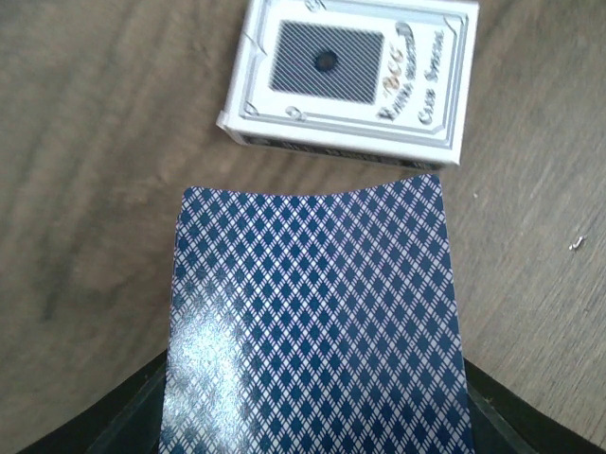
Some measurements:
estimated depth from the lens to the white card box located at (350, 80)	5.5 inches
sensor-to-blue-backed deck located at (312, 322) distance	2.9 inches
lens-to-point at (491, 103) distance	6.2 inches
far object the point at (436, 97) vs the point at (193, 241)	the point at (436, 97)
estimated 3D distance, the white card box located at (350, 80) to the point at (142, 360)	5.5 inches
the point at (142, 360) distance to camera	6.0 inches
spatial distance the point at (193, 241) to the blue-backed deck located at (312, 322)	1.2 inches
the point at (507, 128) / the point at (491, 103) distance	0.5 inches
